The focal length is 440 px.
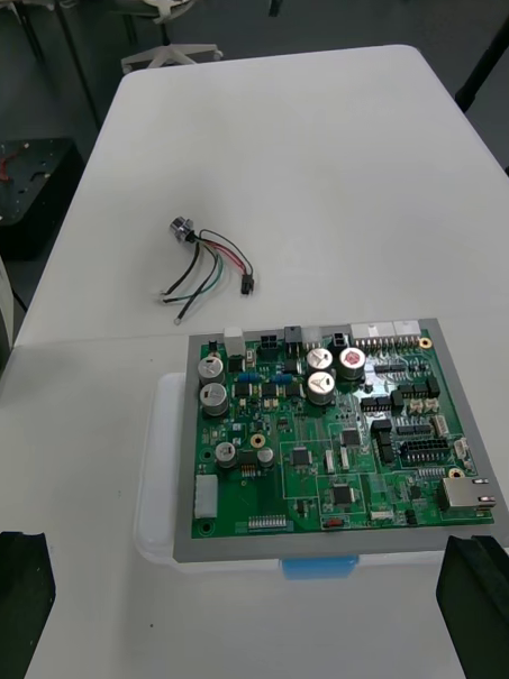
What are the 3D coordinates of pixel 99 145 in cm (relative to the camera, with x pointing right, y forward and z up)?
(-30.9, 86.9, 38.8)

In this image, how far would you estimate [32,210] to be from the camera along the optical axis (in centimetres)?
174.5

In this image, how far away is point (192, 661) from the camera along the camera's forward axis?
1.102ft

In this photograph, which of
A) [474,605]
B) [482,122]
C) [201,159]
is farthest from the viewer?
[482,122]

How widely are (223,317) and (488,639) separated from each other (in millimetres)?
479

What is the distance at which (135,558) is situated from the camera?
1.255ft

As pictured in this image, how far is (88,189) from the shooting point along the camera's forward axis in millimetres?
765

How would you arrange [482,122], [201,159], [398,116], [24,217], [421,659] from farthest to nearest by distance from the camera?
[482,122]
[24,217]
[398,116]
[201,159]
[421,659]

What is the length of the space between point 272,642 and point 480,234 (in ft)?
1.819

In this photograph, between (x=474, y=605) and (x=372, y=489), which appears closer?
(x=474, y=605)

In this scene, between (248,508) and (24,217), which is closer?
(248,508)

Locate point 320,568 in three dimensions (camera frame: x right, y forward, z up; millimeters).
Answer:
(43, 285, -148)

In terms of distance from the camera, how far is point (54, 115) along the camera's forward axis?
262.4cm

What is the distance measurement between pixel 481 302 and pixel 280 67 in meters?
0.825

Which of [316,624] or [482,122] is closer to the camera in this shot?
[316,624]

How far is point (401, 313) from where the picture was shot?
0.528m

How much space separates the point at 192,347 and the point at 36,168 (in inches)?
76.92

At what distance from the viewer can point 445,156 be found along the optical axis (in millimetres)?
741

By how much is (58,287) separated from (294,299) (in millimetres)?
324

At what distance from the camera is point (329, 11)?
11.419 feet

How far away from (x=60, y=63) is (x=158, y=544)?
3.795m

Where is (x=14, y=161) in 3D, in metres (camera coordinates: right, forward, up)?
(-1.084, 1.956, 0.807)

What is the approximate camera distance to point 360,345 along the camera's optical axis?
12.74 inches
